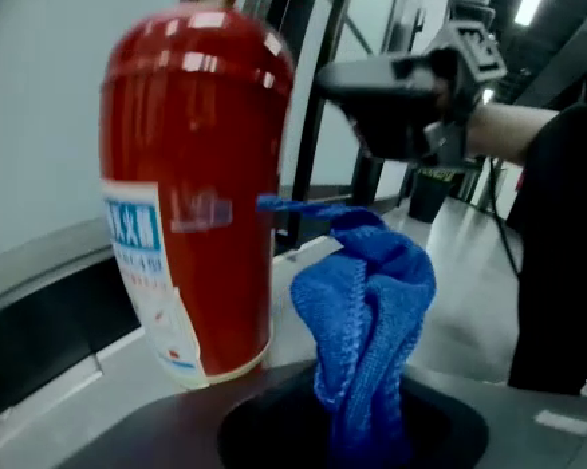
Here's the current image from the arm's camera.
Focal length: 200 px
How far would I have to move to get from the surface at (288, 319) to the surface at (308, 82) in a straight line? 62.5 cm
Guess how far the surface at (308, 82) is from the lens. 51.4 cm
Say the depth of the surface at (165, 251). 11.0 cm
